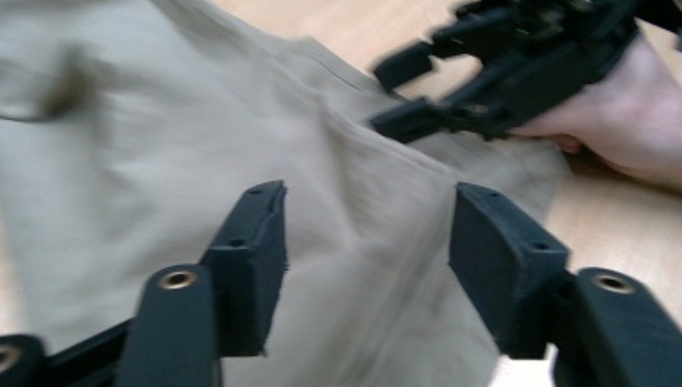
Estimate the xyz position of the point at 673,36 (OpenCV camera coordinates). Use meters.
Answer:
(0.328, -0.155, 0.388)

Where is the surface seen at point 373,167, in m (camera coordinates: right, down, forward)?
(0.019, -0.016, 0.234)

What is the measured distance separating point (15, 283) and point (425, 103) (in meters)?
0.222

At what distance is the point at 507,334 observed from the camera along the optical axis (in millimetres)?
77

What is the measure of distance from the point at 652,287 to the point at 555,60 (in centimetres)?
13.9

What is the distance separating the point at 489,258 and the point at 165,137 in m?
0.187

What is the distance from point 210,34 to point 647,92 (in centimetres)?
27.3

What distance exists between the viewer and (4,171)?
21.2 cm

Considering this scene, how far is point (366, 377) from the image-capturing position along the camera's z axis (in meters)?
0.180

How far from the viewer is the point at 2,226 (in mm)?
196

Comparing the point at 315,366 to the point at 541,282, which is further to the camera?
the point at 315,366

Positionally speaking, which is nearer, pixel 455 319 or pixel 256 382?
pixel 256 382

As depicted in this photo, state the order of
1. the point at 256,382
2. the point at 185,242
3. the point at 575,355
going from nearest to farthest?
the point at 575,355
the point at 256,382
the point at 185,242

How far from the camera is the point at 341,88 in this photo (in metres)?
0.282

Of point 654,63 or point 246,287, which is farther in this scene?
point 654,63

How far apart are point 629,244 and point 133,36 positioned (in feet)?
1.037

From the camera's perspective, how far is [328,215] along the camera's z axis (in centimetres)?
21.8

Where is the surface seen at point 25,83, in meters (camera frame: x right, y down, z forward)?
(-0.189, -0.066, 0.226)

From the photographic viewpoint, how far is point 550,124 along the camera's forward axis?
22.7 centimetres

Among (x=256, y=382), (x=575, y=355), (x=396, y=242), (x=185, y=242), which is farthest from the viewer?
(x=396, y=242)

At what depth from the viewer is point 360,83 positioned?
28.8 cm

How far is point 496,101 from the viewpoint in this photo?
0.189 metres

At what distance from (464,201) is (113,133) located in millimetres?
190
